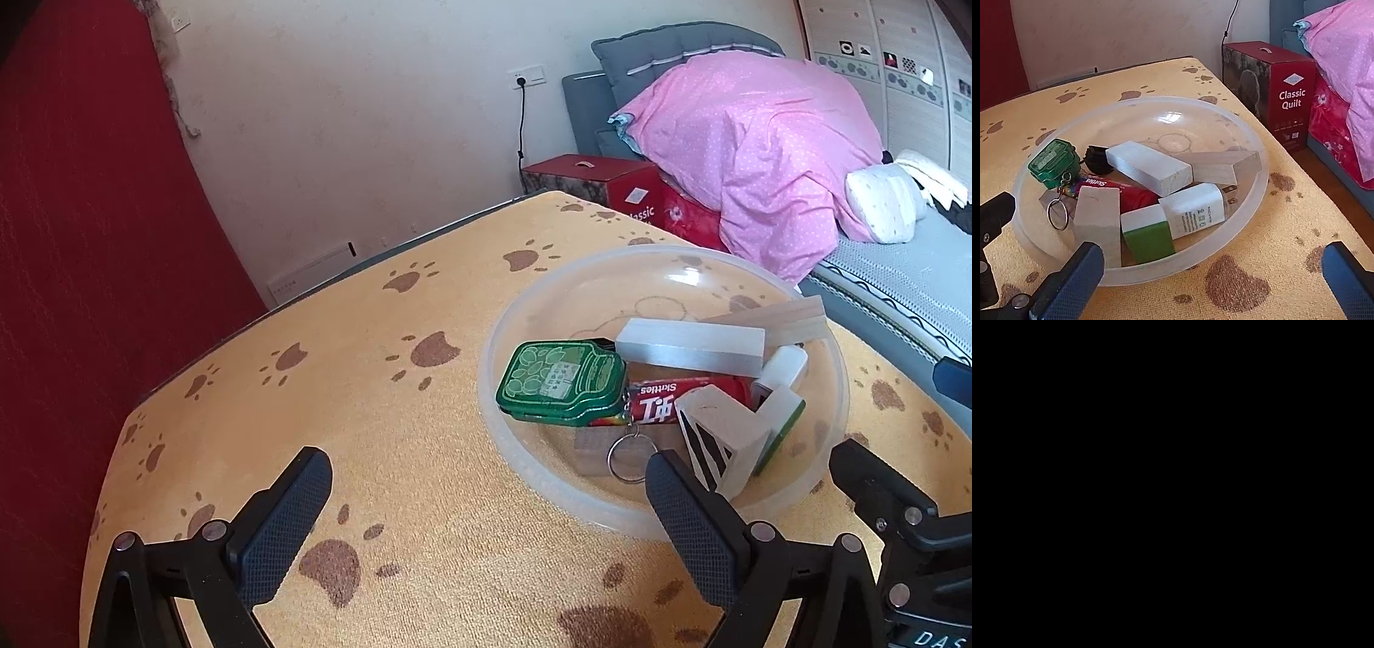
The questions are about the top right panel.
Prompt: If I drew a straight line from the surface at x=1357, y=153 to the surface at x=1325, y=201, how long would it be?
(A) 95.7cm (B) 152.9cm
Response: (A)

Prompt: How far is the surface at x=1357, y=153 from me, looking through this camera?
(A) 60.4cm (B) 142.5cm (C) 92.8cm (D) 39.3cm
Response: (C)

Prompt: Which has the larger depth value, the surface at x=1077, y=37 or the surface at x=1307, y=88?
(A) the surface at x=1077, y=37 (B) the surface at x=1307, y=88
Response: (A)

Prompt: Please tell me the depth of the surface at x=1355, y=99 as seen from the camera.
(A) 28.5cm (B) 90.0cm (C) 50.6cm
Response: (B)

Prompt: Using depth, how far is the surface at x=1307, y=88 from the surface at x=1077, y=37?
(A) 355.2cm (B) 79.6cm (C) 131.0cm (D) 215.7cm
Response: (C)

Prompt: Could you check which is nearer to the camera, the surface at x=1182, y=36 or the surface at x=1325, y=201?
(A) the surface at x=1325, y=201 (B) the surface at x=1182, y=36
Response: (A)

